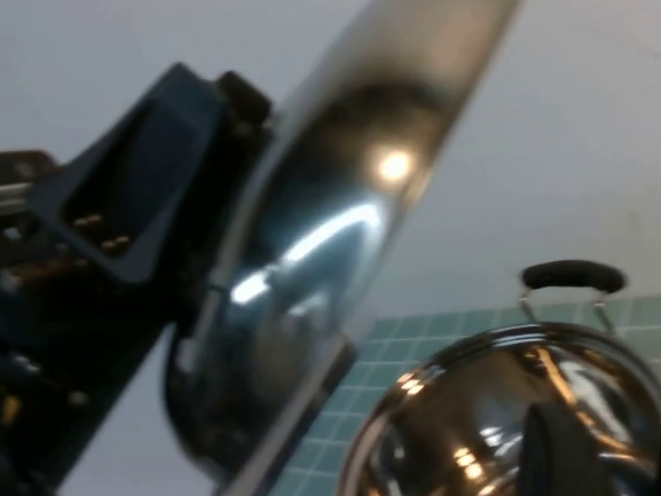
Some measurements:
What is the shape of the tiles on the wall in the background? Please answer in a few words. Square or rectangular
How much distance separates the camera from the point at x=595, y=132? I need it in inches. It's roughly 24.3 inches from the lens.
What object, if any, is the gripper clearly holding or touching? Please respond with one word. Unclear
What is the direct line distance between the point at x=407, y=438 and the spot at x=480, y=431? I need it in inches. Close to 2.4 inches.
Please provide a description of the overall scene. Two shiny metallic objects dominate the view, one tilted at the centre beside dark mechanical-looking parts and the other at the lower right with a dark handle. Behind them are a plain grey wall and an area of pale green tiles. The image is somewhat blurred, and bright lights are reflected in the metal.
